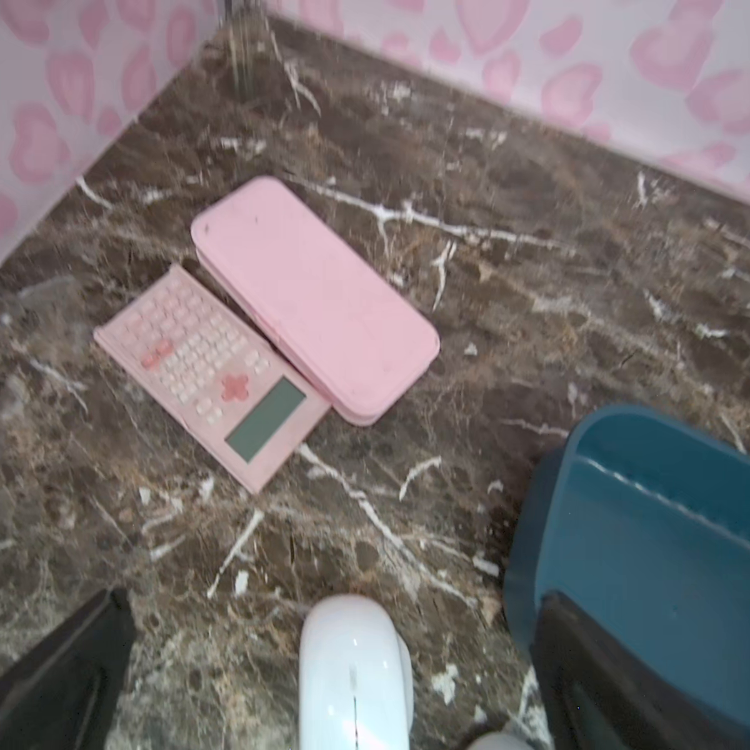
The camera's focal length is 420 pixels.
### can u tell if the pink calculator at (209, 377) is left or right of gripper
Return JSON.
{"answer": "left"}

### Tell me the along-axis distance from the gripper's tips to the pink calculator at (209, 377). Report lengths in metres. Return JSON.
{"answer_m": 0.199}

